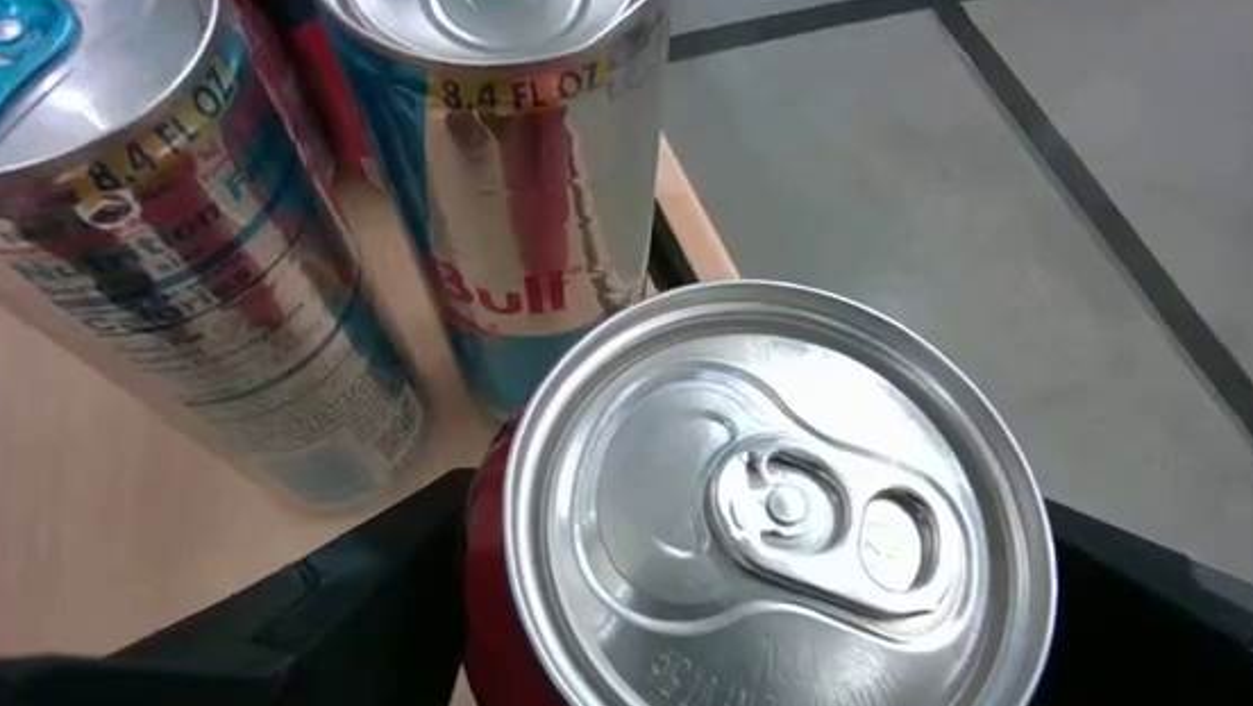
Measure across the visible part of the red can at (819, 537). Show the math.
Physical size ≈ 6.3 cm
Opposite edges: (470, 540), (1048, 536)
Size in the image = sqrt((1048 - 470)^2 + (540 - 536)^2) = 578 px
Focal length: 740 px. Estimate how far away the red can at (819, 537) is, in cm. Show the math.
Distance = focal length * physical size / size in the image = 740 * 6.3 / 578 = 8.1 cm
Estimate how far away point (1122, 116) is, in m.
1.536
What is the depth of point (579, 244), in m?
0.132
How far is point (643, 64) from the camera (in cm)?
10.9
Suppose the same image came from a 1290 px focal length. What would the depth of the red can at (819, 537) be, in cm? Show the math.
Distance = focal length * physical size / size in the image = 1290 * 6.3 / 578 = 14.1 cm
